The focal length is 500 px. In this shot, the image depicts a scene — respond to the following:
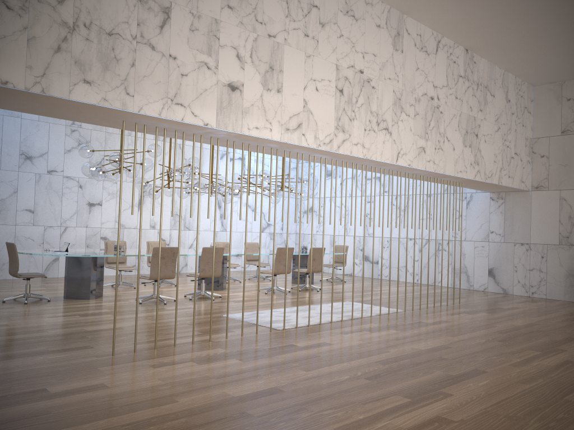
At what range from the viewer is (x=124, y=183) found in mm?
13306

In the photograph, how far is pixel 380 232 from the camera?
14.9 metres

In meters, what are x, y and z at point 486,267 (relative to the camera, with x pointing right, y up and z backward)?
(5.01, -1.32, -12.49)

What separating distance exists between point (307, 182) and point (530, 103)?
5.59 metres

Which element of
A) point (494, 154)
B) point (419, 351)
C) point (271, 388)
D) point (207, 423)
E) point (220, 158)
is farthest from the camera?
point (220, 158)

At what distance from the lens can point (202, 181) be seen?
37.6 ft

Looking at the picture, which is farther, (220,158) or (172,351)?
(220,158)

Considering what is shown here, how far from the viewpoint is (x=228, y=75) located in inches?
228

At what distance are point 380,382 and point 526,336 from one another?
3.41 metres

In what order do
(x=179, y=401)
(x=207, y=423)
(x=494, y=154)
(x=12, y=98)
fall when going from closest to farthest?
(x=207, y=423) < (x=179, y=401) < (x=12, y=98) < (x=494, y=154)

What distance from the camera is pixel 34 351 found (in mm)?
5181

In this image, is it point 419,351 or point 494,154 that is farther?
point 494,154

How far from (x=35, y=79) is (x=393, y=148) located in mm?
5352

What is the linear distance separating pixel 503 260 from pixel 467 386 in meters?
8.51

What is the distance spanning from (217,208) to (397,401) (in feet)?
38.8

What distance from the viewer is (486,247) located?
1252 cm

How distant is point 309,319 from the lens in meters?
7.09

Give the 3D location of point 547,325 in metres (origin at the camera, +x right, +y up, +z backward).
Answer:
(4.16, -1.76, -7.93)

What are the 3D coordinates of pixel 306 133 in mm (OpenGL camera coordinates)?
(267, 1095, -6672)

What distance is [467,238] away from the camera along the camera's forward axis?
42.3 feet

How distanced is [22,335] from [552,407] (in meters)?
5.63

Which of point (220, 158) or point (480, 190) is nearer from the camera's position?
point (480, 190)

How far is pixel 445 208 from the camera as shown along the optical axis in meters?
13.4
